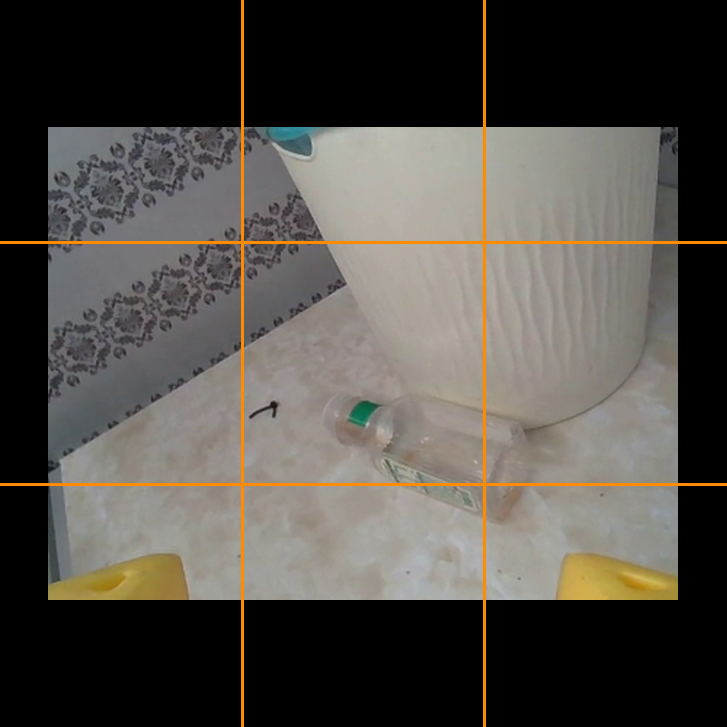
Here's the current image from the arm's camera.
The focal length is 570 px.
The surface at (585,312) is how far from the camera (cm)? Around 37.0 centimetres.
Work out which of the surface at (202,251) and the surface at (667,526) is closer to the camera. The surface at (667,526).
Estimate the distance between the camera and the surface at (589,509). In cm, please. Around 37.6 centimetres.
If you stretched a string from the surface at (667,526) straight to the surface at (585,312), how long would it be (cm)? Around 14.3 centimetres.
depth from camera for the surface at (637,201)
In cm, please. Around 34.5 centimetres.
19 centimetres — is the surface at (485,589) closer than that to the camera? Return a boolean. False
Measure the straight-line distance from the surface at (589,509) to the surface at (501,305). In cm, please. Around 14.9 centimetres.
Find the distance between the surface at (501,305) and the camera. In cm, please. Around 35.3 centimetres.
